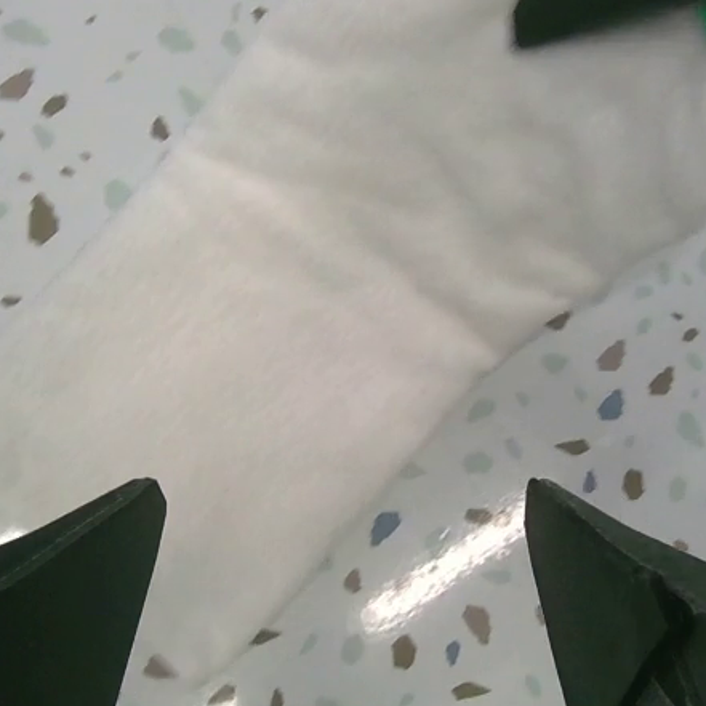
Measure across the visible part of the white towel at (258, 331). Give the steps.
Real size ≈ 28.3 cm
Opposite edges: (64, 511), (572, 42)
Size in the image = √((572 − 64)² + (511 − 42)²) = 691 px
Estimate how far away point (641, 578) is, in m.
0.086
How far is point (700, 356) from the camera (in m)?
0.337
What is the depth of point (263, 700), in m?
0.290
